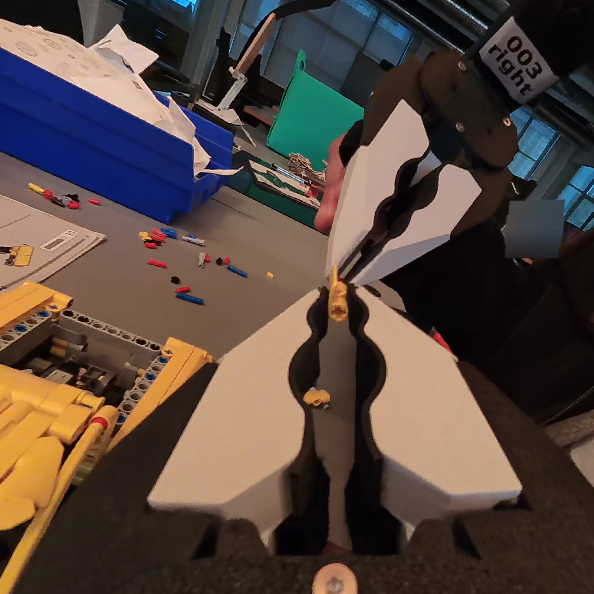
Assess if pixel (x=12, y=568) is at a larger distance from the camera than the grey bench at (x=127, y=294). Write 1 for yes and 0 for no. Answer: 0
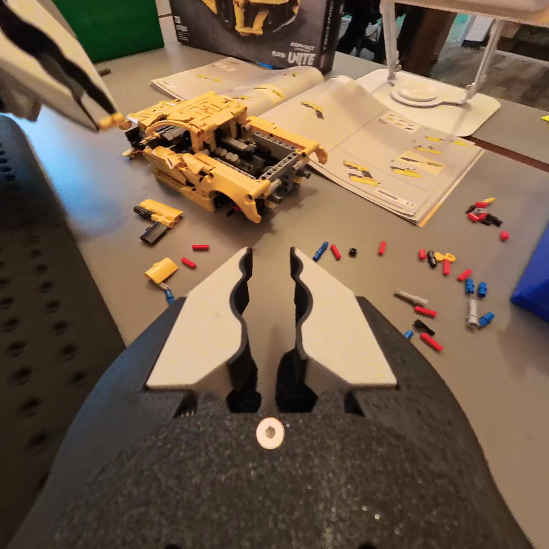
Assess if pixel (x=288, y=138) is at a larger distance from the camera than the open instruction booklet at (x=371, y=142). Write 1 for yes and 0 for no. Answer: 0
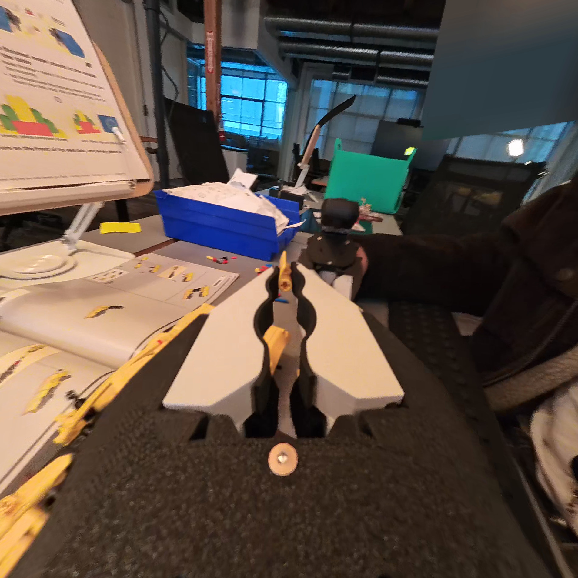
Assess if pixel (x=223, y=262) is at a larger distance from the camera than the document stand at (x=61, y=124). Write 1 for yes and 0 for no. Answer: 1
